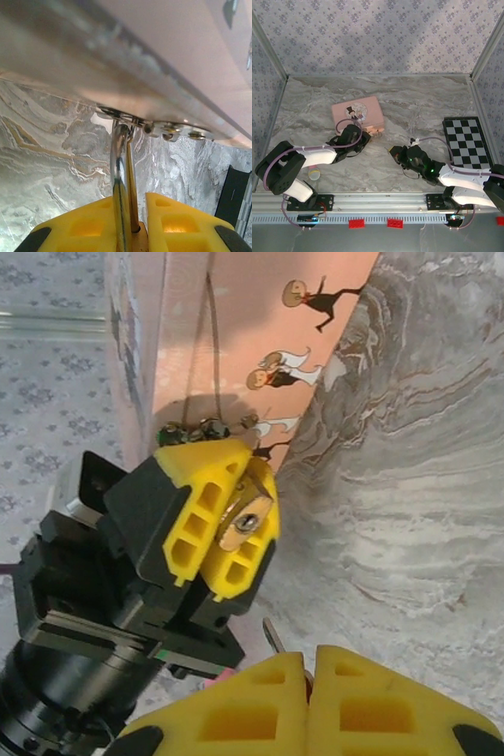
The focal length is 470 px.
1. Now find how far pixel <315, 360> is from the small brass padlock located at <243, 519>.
about 9.0 centimeters
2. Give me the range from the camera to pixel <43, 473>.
about 74.6 centimeters
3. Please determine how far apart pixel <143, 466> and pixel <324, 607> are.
about 13.2 centimeters
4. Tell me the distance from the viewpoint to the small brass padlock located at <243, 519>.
about 19.4 centimeters
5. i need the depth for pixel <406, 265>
about 17.3 centimeters
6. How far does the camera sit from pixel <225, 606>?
about 20.7 centimeters
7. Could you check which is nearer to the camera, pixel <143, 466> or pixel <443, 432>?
pixel <443, 432>
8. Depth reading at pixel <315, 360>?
about 22.6 centimeters
